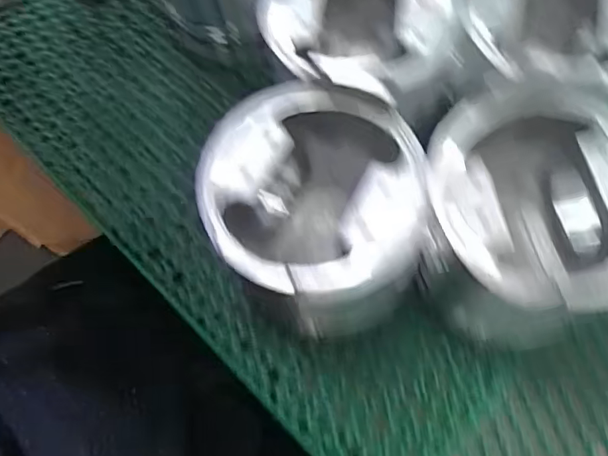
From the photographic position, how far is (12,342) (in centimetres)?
39.6

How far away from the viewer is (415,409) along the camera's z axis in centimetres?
27.9

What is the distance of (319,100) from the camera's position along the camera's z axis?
0.801 ft

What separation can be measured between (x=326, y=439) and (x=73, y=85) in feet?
0.976

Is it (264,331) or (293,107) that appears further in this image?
(264,331)

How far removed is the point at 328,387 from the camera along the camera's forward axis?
0.289m

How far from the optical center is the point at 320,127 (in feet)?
0.845

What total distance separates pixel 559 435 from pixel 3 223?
1.053 metres

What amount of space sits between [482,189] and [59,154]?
0.931ft

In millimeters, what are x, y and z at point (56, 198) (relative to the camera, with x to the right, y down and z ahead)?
(-476, -57, 1042)

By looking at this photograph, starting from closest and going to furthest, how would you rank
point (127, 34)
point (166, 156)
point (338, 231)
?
point (338, 231) → point (166, 156) → point (127, 34)

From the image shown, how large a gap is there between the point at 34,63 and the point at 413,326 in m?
0.327

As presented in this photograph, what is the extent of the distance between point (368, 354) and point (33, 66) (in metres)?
0.315

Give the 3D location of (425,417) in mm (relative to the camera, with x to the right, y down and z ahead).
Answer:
(64, 100, 277)

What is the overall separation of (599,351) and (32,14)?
454mm

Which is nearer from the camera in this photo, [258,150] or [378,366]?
[258,150]

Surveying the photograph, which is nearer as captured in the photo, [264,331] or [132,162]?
[264,331]

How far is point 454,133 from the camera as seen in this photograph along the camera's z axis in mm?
229

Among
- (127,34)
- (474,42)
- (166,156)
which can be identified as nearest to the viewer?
(474,42)

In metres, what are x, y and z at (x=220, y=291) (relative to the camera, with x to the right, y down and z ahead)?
(-0.049, 0.037, 0.314)

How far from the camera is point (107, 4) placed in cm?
41.0

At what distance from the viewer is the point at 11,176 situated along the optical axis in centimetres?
101.3

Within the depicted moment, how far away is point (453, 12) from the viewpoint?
10.04 inches
